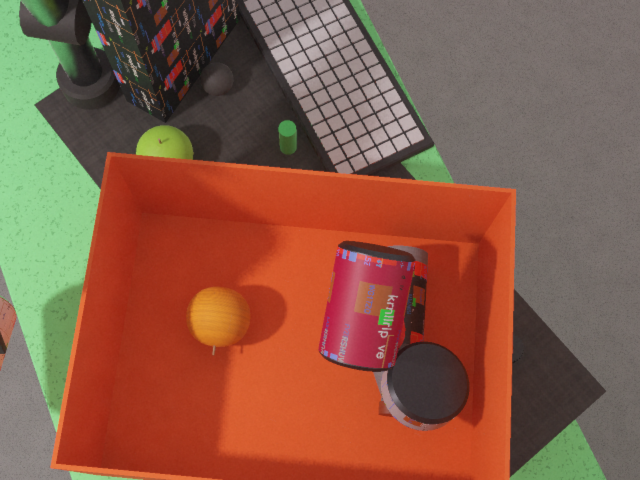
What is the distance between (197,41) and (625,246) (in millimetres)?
1278

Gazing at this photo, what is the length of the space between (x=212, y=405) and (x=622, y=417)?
118.2 cm

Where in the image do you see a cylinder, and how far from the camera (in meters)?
(287,137), 0.970 meters

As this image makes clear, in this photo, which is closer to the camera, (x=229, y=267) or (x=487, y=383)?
(x=487, y=383)

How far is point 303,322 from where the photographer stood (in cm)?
95.4

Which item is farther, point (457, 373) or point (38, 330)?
point (38, 330)

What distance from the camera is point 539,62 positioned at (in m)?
2.061

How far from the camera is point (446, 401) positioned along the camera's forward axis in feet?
2.745

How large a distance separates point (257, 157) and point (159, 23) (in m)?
0.209

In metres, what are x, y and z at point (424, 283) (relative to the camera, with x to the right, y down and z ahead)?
(0.114, 0.047, 0.926)

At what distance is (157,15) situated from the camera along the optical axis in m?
0.860

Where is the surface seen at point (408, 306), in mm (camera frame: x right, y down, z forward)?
(94, 71, 904)

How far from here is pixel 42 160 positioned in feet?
3.316

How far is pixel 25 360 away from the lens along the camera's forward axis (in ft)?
5.988

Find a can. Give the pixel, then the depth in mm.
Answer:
(425, 386), 840 mm

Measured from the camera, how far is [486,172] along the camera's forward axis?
1.972 m

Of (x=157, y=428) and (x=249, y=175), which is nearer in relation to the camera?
(x=249, y=175)

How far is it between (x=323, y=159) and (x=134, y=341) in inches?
11.84

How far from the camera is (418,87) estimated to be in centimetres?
203.6
